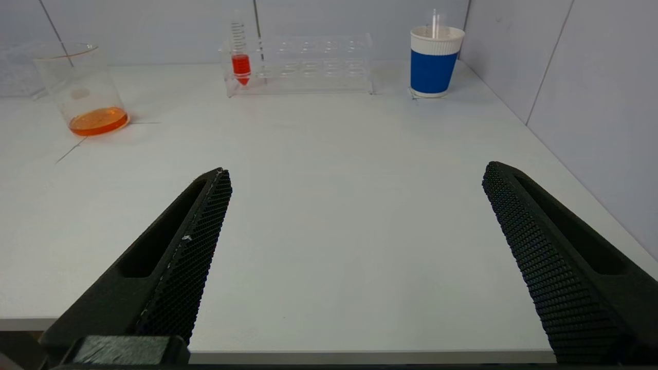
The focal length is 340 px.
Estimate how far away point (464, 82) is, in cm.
56.4
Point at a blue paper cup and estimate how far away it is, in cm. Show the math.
Pixel: (435, 52)
Edges: (437, 37), (437, 97)
Size in the image = 97 − 37 = 60 px
Actual size ≈ 8.8 cm
Distance from the camera = focal length × actual size / size in the image = 340 × 8.8 / 60 = 49.9 cm
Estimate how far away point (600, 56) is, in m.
0.317
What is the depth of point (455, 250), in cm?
27.7
